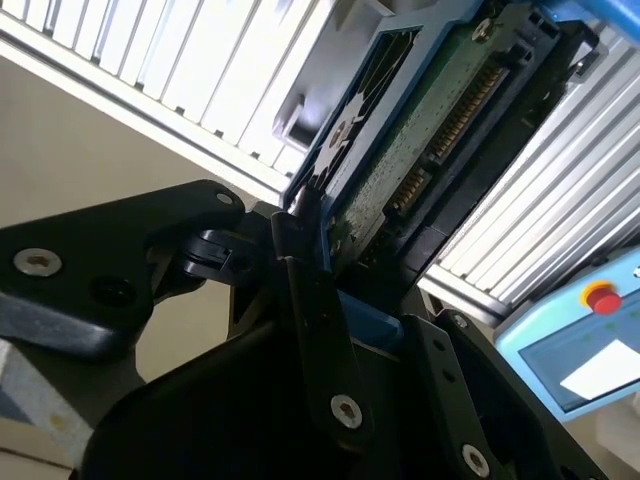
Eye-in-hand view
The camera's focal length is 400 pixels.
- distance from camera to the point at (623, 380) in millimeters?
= 506
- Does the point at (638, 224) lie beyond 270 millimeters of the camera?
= yep
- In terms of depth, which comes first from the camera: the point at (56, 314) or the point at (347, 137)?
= point at (56, 314)
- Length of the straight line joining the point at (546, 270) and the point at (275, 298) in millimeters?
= 463
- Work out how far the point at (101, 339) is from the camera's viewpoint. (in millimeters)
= 63
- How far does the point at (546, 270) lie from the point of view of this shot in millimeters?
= 462
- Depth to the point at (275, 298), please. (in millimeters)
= 93
